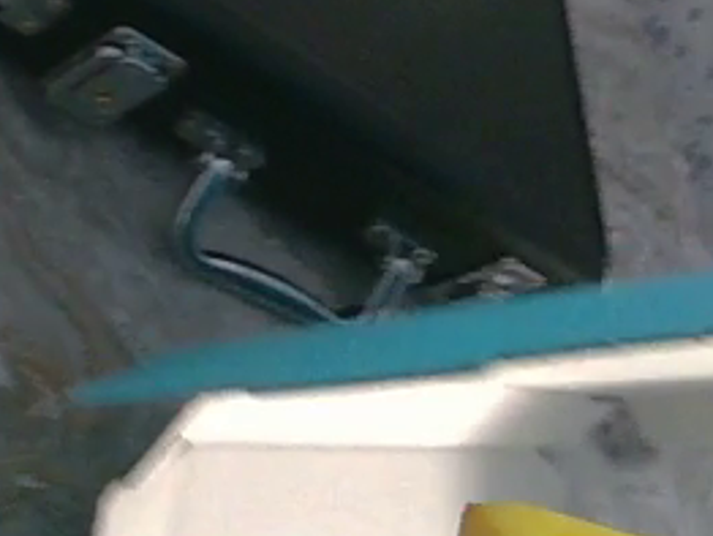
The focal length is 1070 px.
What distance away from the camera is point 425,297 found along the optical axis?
45.2 centimetres

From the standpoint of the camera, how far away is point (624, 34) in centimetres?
79.8

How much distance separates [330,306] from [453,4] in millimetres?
132

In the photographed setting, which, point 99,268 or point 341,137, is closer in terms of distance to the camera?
point 99,268

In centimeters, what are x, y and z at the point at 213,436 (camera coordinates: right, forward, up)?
(-3.5, 26.0, -4.0)

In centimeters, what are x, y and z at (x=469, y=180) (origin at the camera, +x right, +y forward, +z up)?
(4.0, 40.1, 3.2)

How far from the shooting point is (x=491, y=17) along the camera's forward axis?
462mm

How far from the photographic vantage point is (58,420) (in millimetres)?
302

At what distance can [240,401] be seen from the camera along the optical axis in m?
0.24

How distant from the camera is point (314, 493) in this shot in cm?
29.9

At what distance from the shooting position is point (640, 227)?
2.275 ft

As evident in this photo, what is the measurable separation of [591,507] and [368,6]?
27.1cm

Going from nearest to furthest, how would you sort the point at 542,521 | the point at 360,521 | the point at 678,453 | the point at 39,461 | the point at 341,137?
the point at 542,521 → the point at 39,461 → the point at 360,521 → the point at 341,137 → the point at 678,453

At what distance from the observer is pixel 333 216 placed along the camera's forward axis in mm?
402

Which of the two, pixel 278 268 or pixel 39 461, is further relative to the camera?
pixel 278 268

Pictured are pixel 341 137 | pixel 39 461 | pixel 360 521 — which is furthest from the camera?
pixel 341 137

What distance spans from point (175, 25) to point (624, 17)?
57.4 centimetres

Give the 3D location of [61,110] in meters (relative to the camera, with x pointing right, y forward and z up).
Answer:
(-0.096, 0.337, 0.051)

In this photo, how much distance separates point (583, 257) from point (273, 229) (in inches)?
5.13

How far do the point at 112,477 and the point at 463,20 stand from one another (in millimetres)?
235

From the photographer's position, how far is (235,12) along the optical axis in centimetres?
31.8

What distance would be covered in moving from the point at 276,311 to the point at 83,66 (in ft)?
0.41

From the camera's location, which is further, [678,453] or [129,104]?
[678,453]
